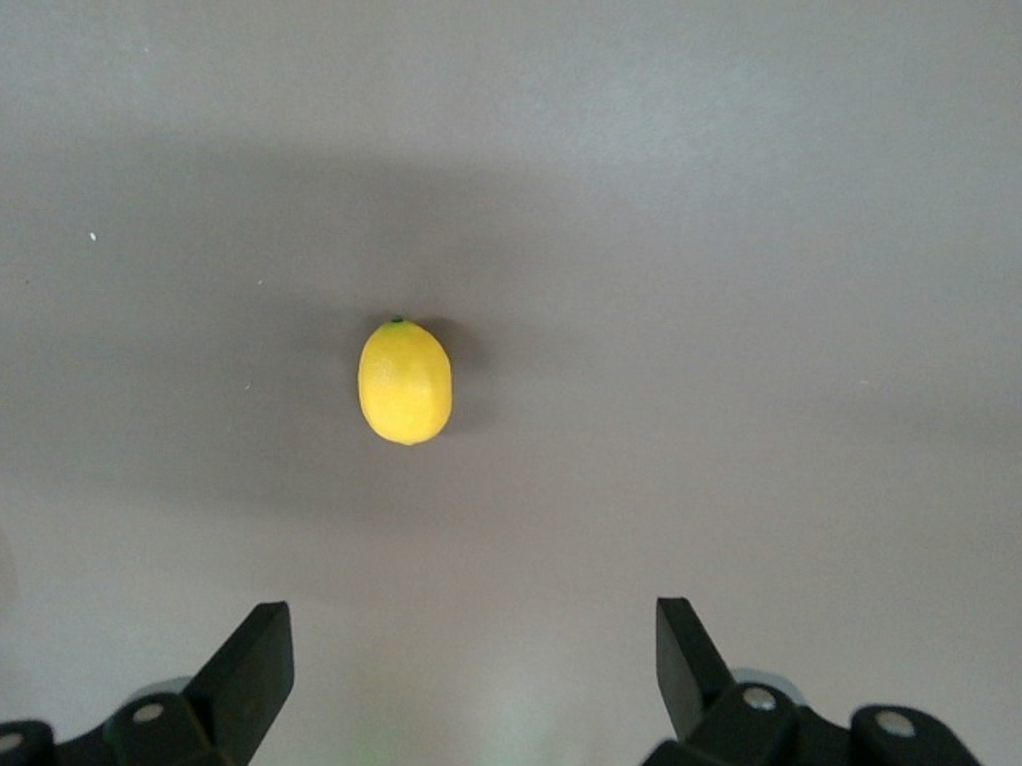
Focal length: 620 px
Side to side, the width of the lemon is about 2.4 inches.
